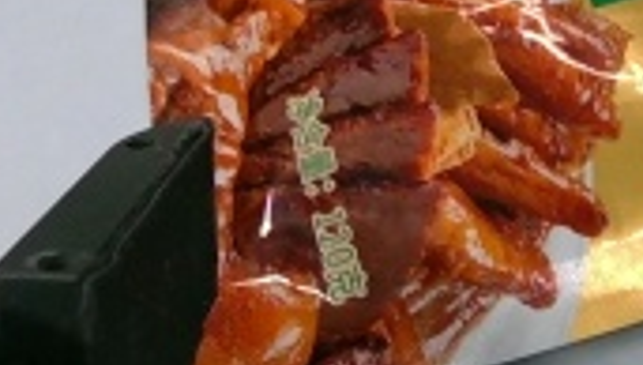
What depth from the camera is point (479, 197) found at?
138 mm

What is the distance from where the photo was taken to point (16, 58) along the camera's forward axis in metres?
0.218

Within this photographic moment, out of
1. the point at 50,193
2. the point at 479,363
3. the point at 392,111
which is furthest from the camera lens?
the point at 50,193

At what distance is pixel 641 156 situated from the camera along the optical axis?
133mm

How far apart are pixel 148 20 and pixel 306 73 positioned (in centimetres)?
5.1

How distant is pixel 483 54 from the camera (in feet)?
0.483

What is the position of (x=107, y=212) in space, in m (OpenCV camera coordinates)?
(-0.020, 0.003, 0.078)

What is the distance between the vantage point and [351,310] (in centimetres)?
13.9

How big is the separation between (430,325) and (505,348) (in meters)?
0.013

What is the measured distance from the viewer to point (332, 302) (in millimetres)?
140

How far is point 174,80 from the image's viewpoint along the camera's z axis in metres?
0.180

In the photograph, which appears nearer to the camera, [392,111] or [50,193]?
[392,111]

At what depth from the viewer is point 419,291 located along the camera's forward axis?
136 mm

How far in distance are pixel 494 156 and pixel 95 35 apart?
117 mm

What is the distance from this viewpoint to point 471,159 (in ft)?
0.461

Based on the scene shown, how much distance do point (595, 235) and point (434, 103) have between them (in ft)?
0.122

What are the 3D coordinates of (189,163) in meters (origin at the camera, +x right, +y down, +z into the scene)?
(-0.014, -0.002, 0.092)

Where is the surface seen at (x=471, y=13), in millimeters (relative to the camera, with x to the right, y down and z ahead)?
(29, -32, 152)

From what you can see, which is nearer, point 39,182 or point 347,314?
point 347,314

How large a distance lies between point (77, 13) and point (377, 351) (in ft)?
0.436

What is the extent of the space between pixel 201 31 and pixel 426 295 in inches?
3.33

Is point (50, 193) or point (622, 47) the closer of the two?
point (622, 47)

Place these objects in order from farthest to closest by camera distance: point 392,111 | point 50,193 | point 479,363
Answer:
1. point 50,193
2. point 392,111
3. point 479,363
